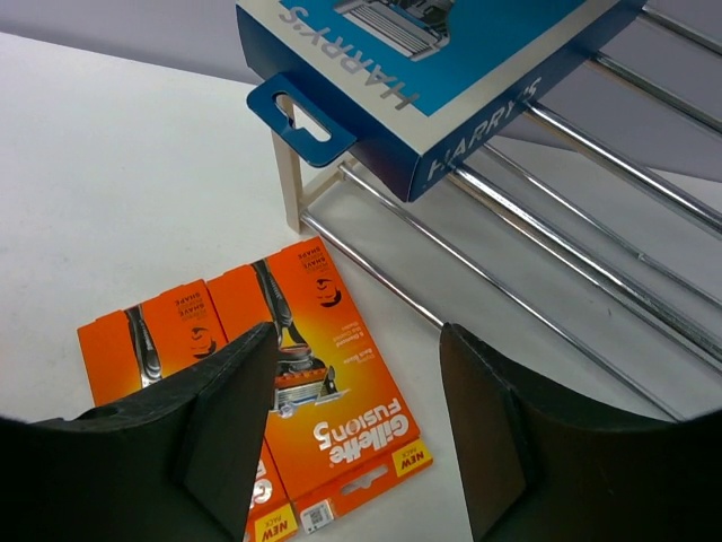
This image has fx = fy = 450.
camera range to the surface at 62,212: 0.399 m.
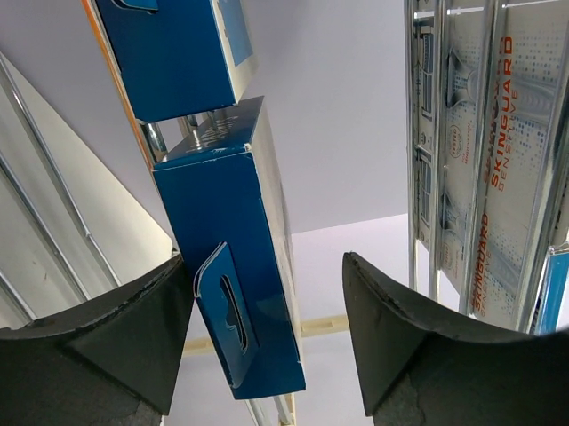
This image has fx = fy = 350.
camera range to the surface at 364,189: 0.566 m.
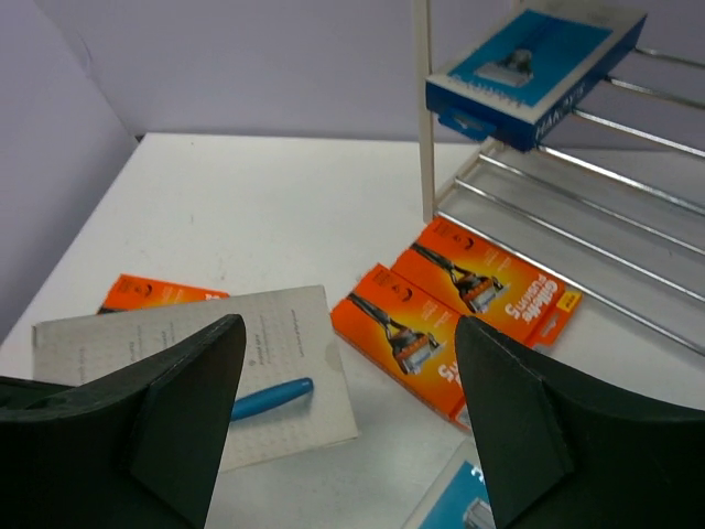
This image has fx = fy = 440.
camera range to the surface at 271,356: 0.297 m.
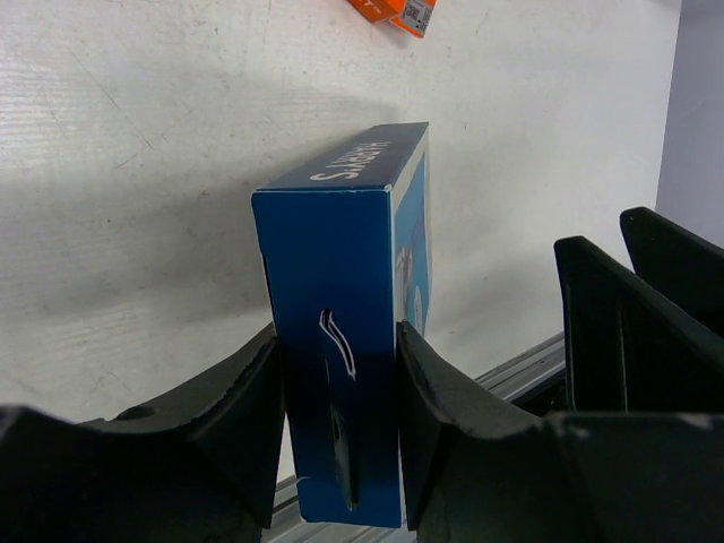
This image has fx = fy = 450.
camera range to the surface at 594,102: 0.450 m.
